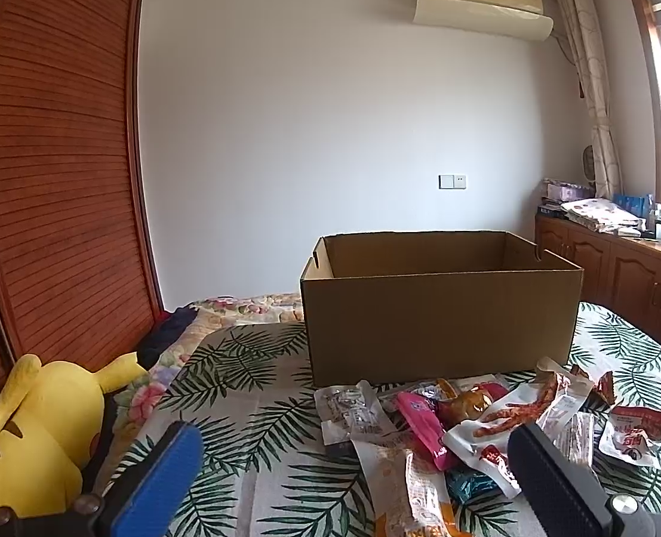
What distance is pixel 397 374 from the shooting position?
374 mm

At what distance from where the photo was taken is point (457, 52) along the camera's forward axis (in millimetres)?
1905

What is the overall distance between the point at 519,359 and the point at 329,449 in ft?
0.767

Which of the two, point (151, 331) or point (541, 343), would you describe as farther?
point (151, 331)

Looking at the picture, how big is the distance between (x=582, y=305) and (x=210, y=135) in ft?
6.881

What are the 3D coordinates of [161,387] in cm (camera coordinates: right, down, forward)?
(-38.6, 25.4, 73.4)

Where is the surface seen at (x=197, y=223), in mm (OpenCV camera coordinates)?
(-825, -296, 2174)

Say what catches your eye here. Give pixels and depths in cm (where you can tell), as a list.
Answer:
- magenta packet [423,428]: 25.7 cm
- slatted wooden wardrobe [20,210]
- open brown cardboard box [440,318]: 35.2 cm

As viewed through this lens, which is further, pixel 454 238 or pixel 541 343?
pixel 454 238

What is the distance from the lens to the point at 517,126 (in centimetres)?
200.7

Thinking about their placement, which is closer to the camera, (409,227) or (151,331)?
(151,331)

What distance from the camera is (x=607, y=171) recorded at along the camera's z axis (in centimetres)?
162.9

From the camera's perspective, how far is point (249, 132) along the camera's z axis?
2.044m

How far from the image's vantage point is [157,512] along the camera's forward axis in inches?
2.74

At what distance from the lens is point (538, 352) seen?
35.9 centimetres

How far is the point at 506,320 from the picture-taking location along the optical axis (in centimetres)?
34.9

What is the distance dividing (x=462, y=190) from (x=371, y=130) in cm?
66.0

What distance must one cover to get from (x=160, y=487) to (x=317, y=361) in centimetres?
30.5
